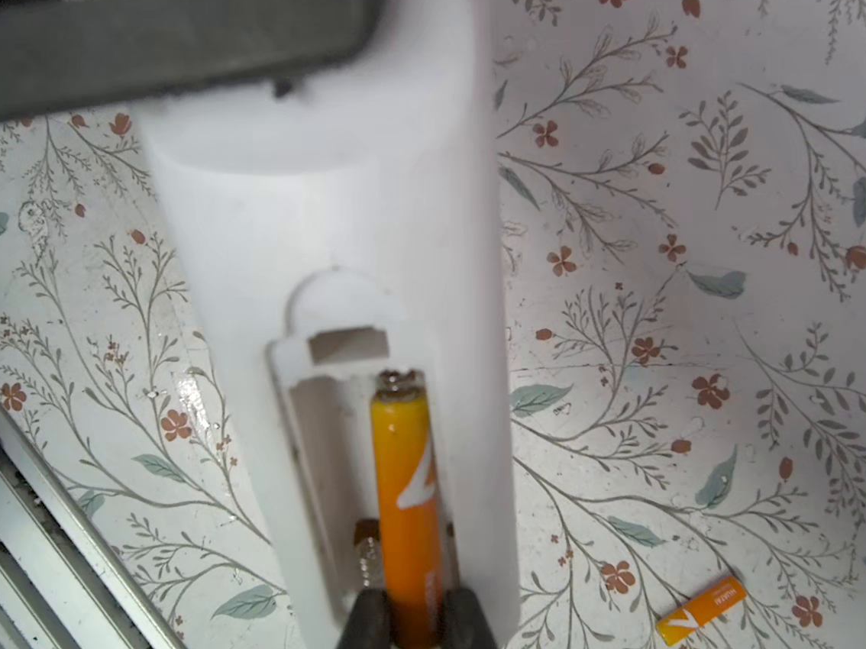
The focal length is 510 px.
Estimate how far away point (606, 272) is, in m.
0.259
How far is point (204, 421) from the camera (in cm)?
26.8
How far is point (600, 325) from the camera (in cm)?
25.7
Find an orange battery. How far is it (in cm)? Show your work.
Position in the image: (711, 603)
Edge pixels: (662, 636), (741, 583)
Span in pixels = √((741 - 662)² + (636 - 583)²) = 95 px
Actual span ≈ 4.3 cm
Distance = focal length × actual span / span in pixels = 510 × 4.3 / 95 = 23.1 cm
